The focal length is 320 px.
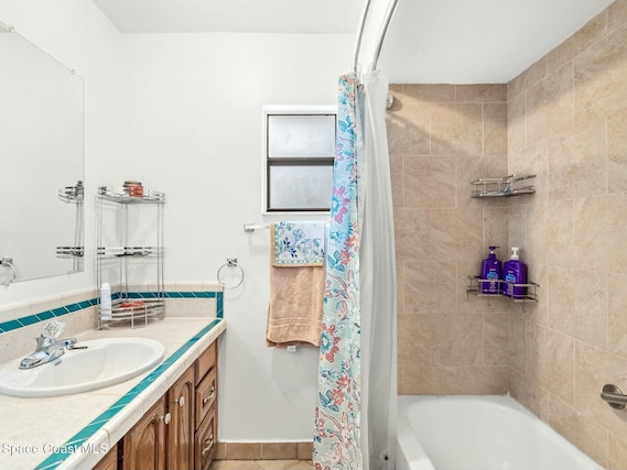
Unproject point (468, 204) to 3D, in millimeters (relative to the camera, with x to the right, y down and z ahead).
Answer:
(891, -176, 1843)

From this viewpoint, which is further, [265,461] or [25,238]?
[265,461]

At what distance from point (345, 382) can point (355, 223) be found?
0.70 m

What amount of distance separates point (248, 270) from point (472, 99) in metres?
1.64

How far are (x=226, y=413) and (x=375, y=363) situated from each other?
1.06 m

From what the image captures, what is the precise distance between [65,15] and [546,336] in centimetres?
280

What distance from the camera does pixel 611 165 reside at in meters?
1.23

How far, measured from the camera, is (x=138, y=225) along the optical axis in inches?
74.8

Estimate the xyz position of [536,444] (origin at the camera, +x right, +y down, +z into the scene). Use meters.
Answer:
(1.10, 1.04, 1.59)

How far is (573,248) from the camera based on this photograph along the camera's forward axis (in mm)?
1409

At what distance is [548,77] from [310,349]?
1.88 metres

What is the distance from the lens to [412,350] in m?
1.85

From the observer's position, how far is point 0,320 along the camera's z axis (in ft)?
3.83

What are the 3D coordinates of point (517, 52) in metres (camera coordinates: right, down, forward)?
(0.99, -0.88, 1.56)

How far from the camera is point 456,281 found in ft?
6.03

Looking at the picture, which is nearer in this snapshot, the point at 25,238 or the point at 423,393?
the point at 25,238

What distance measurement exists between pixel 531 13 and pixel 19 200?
2184 mm

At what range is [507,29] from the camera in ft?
4.59

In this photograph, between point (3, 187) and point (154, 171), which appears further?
point (154, 171)

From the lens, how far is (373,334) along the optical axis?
1409 millimetres

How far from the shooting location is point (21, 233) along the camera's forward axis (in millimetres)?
1250
